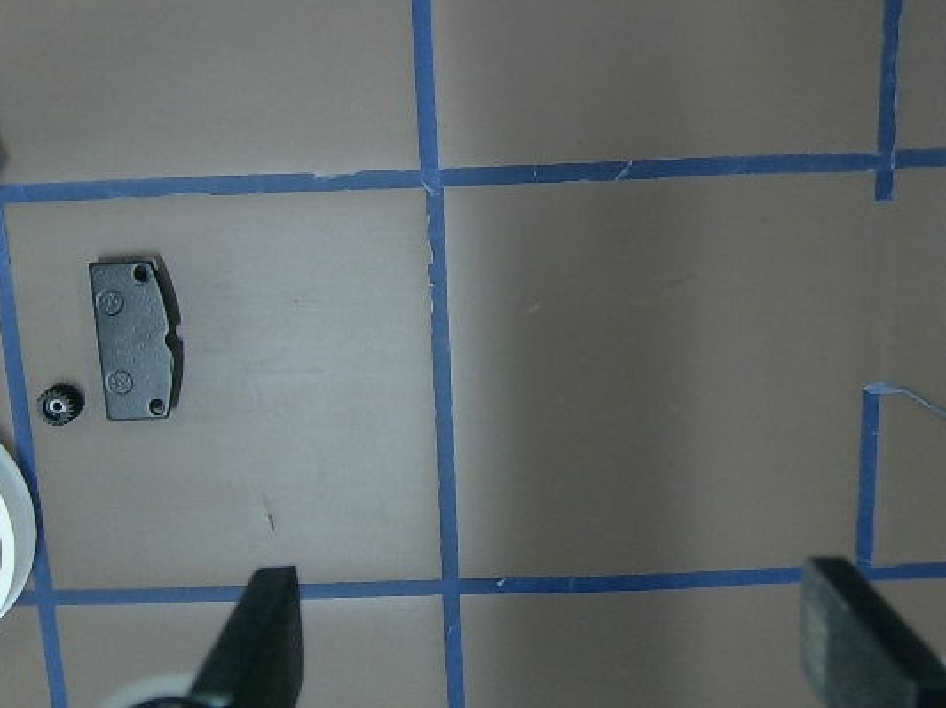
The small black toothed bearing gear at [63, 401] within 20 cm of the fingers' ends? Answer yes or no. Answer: No
